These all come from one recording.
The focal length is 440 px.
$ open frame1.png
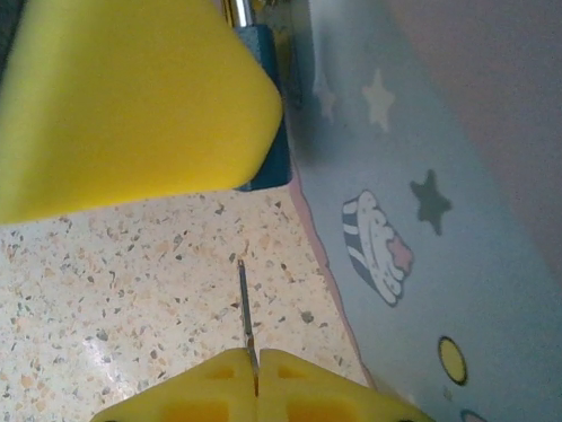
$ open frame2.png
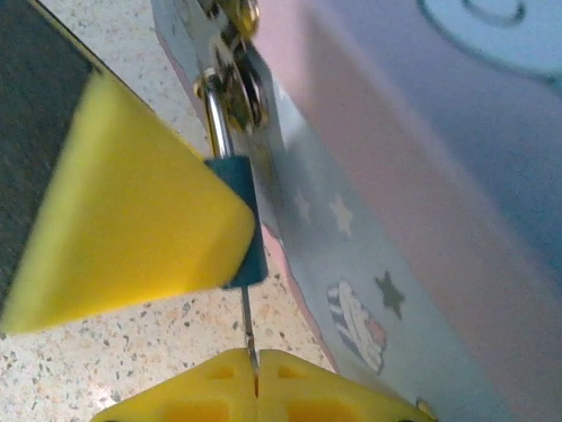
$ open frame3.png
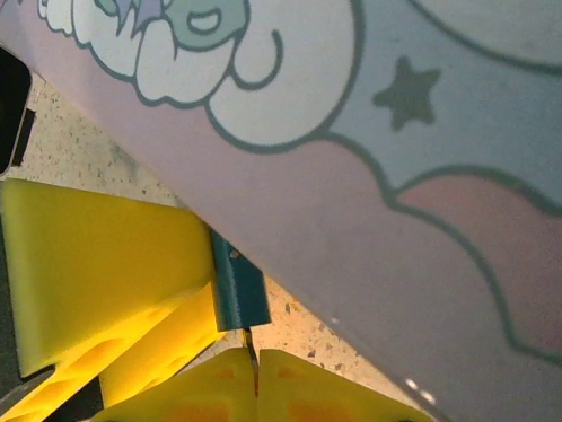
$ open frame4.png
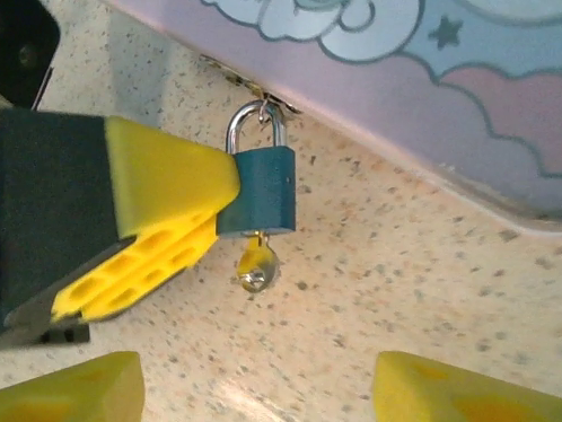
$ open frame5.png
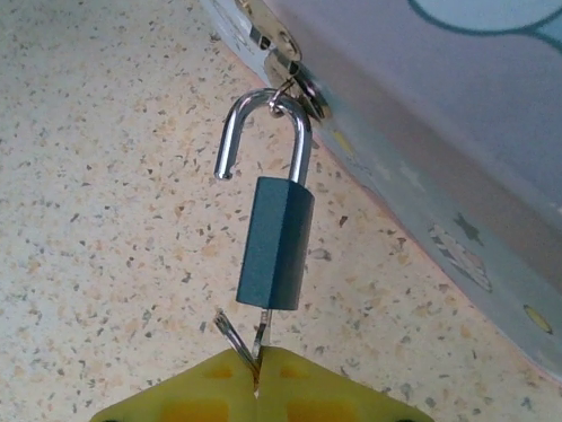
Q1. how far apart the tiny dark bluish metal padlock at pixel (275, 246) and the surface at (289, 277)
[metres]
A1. About 0.007 m apart.

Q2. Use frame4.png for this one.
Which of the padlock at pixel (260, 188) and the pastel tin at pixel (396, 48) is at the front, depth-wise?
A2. The pastel tin is closest.

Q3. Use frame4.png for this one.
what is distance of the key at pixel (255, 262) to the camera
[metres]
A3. The camera is 0.127 m from the key at pixel (255, 262).

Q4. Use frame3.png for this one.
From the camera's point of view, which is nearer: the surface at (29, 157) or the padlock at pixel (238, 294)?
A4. Going with the padlock at pixel (238, 294).

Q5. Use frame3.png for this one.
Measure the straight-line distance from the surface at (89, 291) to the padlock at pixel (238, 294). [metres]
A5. The distance is about 0.032 m.

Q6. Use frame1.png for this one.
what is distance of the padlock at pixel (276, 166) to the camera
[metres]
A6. Approximately 0.071 m.

